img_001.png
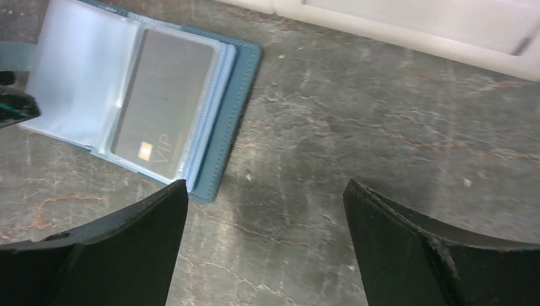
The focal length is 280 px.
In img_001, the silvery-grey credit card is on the left.
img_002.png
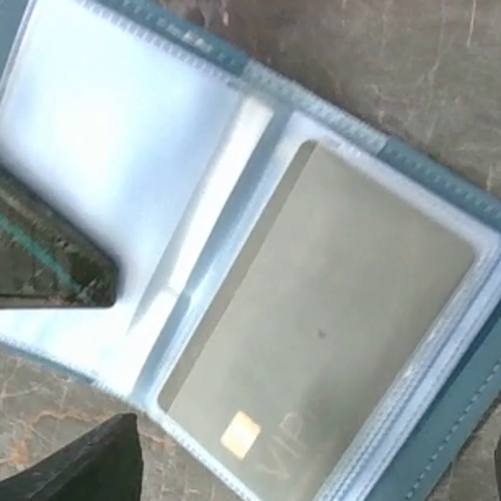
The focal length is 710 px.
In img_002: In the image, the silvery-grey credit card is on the right.
